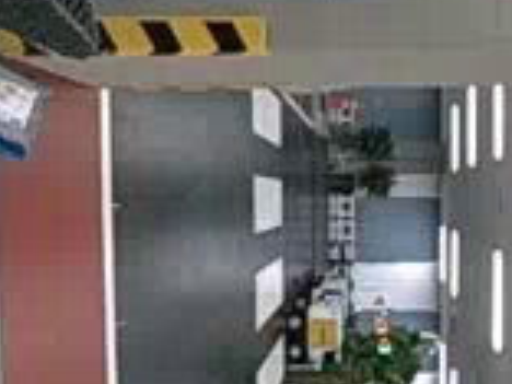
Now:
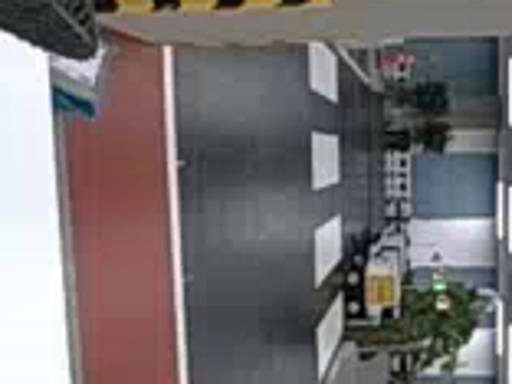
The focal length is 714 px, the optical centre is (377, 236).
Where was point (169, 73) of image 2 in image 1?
[105, 116]
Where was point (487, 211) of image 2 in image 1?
[430, 255]
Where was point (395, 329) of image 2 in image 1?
[337, 374]
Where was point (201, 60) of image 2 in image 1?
[140, 104]
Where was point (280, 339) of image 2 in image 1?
out of view
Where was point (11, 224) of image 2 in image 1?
out of view
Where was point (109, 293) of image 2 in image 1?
[37, 338]
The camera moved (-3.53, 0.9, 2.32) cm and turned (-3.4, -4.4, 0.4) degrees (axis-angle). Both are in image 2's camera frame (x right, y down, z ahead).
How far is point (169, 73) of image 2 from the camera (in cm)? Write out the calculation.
Same point in image 1: (105, 116)
Lens distortion: small
Without the rotation = (105, 116) rotated by (3.4, 4.4, -0.4) degrees = (162, 77)
Disparity in x = 162 - 169 = -7 px, too small to triangulate
Depth by eye ≈ 303.0 cm
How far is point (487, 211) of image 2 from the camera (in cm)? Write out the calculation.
Same point in image 1: (430, 255)
Lens distortion: small
Without the rotation = (430, 255) rotated by (3.4, 4.4, -0.4) degrees = (486, 212)
Disparity in x = 486 - 487 = -1 px, too small to triangulate
Depth by eye ≈ 1071.5 cm
